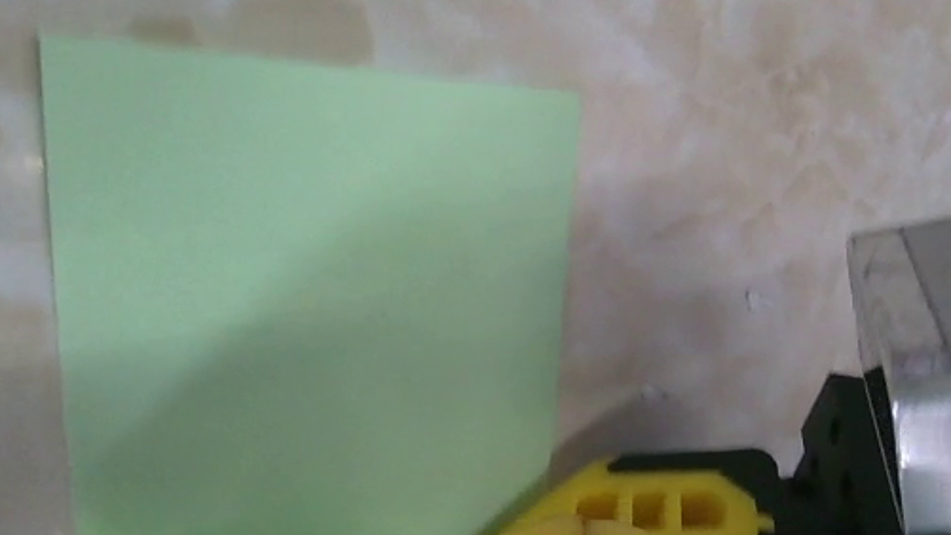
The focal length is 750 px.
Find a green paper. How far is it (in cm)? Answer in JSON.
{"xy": [310, 258], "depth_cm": 13.7}
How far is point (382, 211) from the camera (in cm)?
14.5
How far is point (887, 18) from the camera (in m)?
0.27
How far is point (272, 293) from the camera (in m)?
0.13
